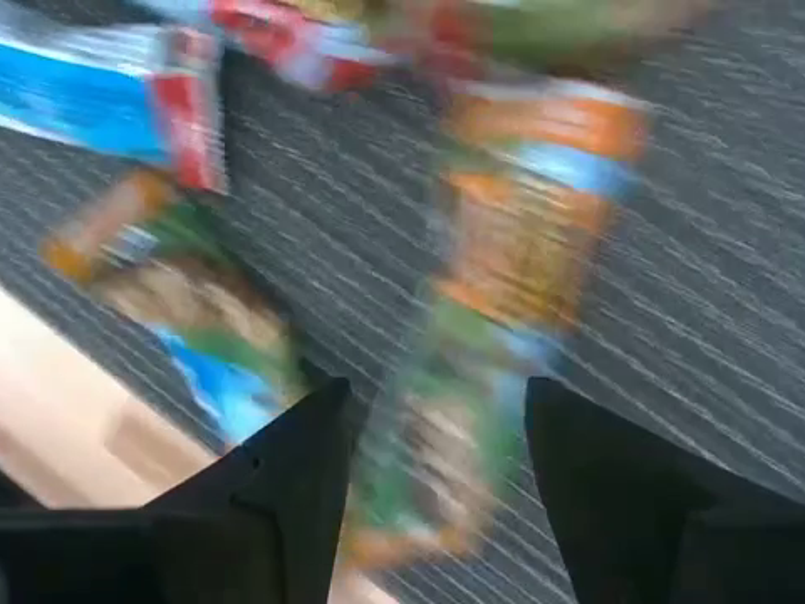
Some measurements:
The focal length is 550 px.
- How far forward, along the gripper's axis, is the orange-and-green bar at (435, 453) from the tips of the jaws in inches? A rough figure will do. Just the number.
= 1
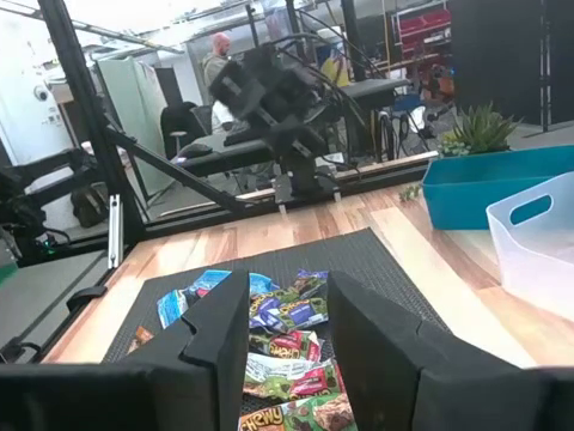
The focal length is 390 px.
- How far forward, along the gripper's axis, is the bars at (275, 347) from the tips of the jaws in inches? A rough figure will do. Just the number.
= 7
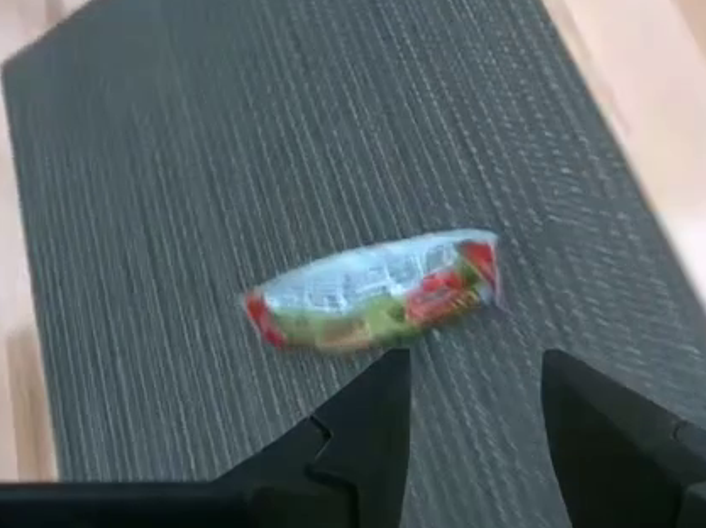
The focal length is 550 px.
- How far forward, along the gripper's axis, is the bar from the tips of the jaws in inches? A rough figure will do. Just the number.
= 5
